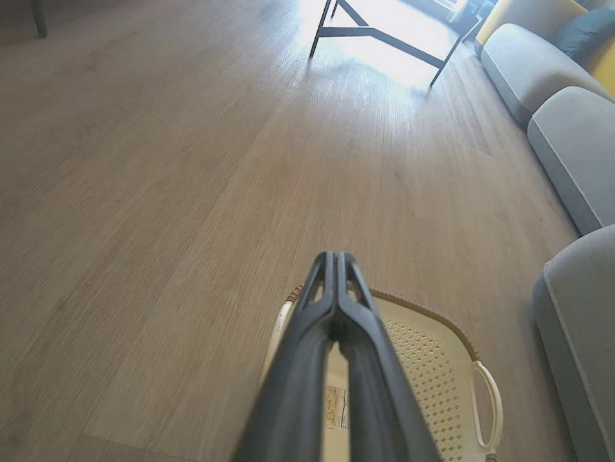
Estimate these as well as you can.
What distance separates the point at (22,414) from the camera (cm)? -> About 39.3 cm
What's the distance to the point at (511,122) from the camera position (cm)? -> About 158.5 cm
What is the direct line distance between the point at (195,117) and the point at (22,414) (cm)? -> About 67.3 cm
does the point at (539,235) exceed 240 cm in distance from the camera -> No
